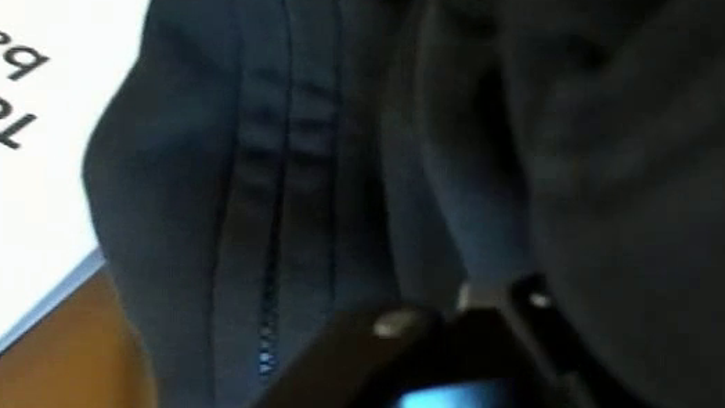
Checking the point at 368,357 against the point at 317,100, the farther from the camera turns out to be the point at 317,100.
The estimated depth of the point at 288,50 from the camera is 24.1 cm.
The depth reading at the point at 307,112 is 24.5 cm.
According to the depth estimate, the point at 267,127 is 25.1 cm from the camera.
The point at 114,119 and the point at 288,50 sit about 5.6 cm from each other.
